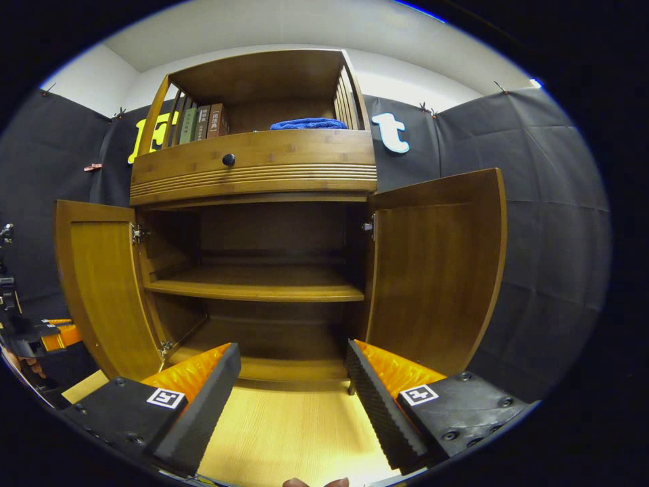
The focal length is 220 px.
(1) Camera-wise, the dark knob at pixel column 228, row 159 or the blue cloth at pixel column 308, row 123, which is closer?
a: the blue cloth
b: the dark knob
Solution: b
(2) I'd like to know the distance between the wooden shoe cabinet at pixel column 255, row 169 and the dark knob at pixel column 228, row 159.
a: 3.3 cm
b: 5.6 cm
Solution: b
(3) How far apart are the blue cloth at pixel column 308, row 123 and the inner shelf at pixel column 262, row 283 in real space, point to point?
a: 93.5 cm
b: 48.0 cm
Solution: b
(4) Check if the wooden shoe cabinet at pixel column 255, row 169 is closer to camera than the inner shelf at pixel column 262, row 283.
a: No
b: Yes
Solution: b
